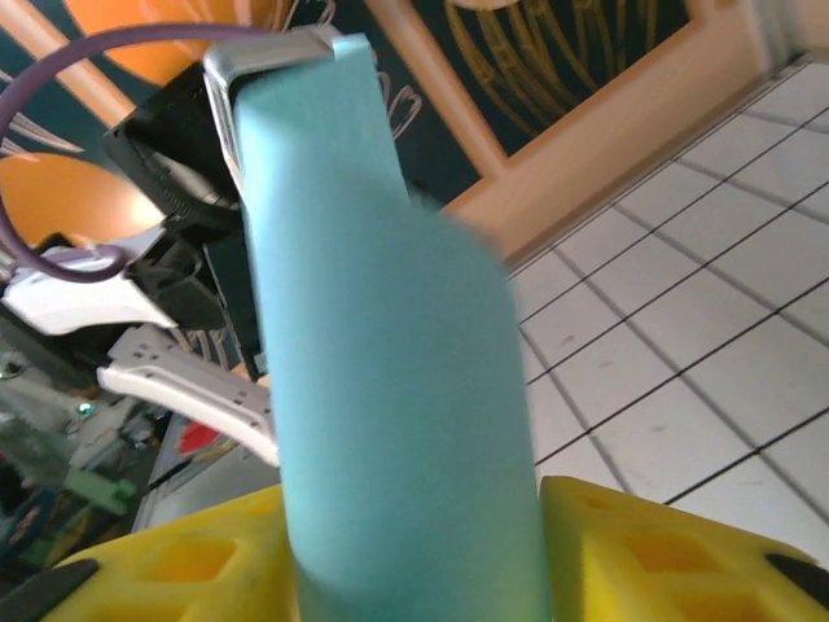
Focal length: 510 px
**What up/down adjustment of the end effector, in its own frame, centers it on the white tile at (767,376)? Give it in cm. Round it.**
down by 16 cm

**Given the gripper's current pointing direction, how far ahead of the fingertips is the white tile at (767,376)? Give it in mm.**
291 mm

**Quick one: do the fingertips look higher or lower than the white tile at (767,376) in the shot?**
lower

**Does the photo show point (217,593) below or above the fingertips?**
below

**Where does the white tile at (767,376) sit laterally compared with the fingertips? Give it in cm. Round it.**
right by 29 cm

